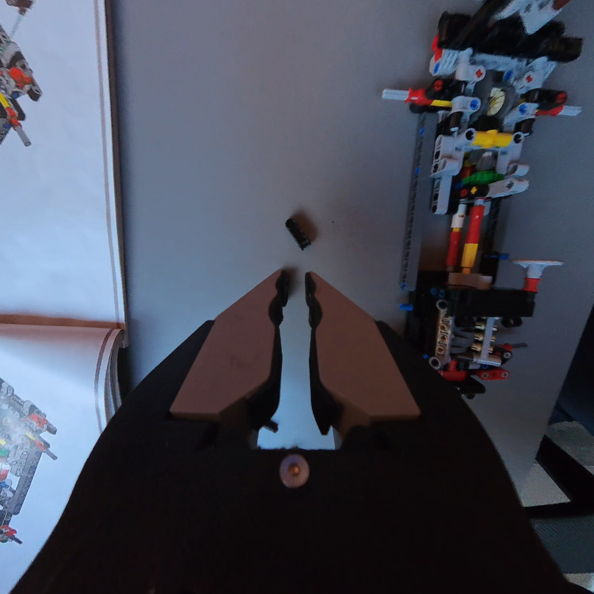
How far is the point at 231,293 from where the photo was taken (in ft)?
0.607

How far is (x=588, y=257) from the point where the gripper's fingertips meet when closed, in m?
0.247

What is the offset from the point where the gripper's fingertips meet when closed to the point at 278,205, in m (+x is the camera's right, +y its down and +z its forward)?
(-0.013, -0.049, 0.023)

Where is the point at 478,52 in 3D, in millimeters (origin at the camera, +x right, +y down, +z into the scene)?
(105, -142, 145)

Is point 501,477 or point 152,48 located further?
point 152,48

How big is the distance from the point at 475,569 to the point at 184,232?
7.56 inches

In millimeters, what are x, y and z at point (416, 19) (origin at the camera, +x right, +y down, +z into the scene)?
(76, -177, 159)

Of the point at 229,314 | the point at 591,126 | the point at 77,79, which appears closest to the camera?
the point at 229,314

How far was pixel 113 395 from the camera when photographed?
6.76 inches

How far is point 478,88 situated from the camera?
0.493 feet

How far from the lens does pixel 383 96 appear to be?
6.07 inches

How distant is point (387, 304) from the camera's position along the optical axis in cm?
19.8

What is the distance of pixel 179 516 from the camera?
44 millimetres

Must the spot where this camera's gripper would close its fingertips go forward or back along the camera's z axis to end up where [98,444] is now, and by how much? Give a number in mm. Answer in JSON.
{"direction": "back", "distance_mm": 94}

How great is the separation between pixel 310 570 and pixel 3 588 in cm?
37.1

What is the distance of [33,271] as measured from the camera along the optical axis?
164 millimetres

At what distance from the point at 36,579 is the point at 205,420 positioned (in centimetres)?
3.3

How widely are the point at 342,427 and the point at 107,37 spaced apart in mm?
235

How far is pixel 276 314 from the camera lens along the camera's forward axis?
11.3cm

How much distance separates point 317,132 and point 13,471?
1.076 feet

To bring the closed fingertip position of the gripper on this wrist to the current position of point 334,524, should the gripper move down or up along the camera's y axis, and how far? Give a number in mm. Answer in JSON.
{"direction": "down", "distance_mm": 54}

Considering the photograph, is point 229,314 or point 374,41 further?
point 374,41

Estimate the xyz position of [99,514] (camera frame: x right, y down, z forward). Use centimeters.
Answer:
(-3.7, 4.1, 4.7)

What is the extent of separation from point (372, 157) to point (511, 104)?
0.084m

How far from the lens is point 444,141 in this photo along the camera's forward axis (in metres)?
0.158

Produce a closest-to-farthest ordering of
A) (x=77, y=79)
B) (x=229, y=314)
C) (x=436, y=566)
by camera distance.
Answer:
(x=436, y=566)
(x=229, y=314)
(x=77, y=79)
